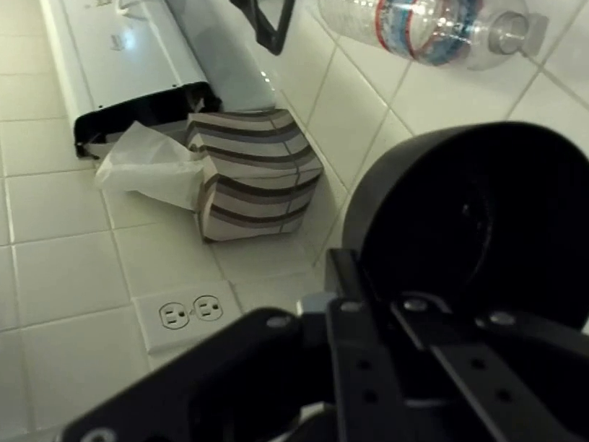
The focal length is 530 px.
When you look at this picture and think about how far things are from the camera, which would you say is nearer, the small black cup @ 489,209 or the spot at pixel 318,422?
Looks like the spot at pixel 318,422.
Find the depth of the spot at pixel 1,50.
It's 0.812 m away.
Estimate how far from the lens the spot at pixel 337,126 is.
Somewhere near 0.581 m.
